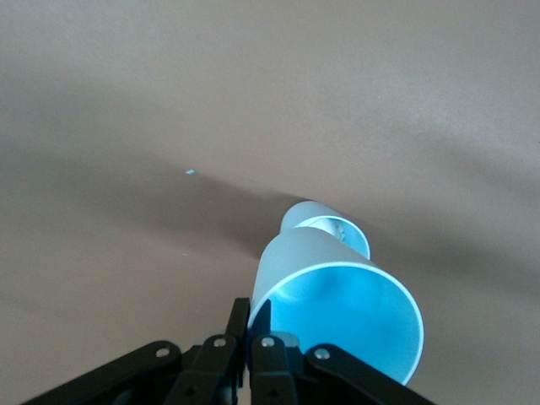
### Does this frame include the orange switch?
No.

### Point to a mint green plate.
Not in frame.

